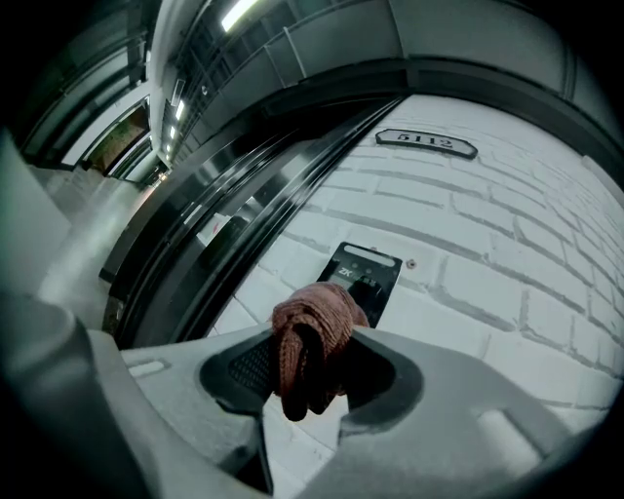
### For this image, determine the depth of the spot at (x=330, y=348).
Roughly 7.2 centimeters.

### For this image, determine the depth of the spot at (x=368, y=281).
Roughly 13.3 centimeters.

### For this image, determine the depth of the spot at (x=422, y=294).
Roughly 12.9 centimeters.

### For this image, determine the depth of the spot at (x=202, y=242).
Roughly 73.5 centimeters.

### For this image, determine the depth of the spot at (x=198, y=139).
Roughly 290.1 centimeters.

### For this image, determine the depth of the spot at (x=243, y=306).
Roughly 19.2 centimeters.

